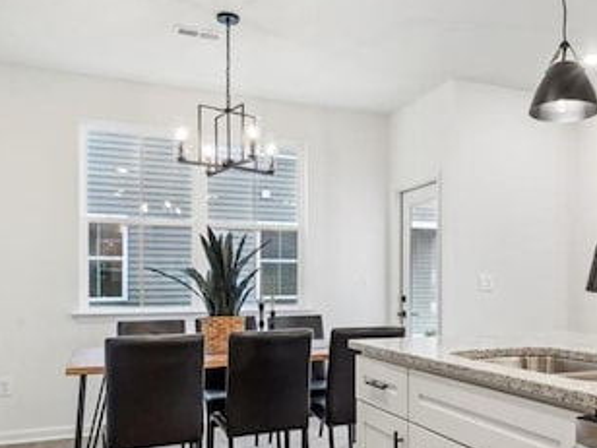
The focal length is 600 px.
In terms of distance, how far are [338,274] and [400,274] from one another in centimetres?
56

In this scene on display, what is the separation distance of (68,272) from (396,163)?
9.17ft

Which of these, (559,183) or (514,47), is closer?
(514,47)

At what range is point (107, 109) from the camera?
4951 millimetres

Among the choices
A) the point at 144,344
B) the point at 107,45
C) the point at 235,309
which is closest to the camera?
the point at 144,344

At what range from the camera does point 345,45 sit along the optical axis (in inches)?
161

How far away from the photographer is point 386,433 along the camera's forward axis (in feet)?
6.60

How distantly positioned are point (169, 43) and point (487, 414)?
345 cm

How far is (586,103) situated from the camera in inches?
89.2

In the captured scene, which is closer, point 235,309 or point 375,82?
point 235,309

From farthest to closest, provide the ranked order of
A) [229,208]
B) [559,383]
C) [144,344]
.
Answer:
1. [229,208]
2. [144,344]
3. [559,383]

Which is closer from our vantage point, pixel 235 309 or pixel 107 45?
pixel 235 309

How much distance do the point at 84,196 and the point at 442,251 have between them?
274 centimetres

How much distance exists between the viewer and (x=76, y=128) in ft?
16.0

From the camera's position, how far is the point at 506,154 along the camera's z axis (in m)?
4.73

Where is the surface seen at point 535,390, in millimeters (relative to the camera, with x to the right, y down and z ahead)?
(538, 376, 1266)

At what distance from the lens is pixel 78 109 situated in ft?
16.0

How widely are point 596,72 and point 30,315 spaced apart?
452 centimetres

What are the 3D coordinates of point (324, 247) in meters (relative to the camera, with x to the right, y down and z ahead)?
(0.25, 0.21, 5.31)

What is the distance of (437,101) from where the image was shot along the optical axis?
4833mm

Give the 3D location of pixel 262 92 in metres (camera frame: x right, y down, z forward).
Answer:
(-0.25, -1.04, 5.11)

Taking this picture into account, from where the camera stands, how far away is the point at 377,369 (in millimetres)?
2137

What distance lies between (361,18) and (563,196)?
2.41m
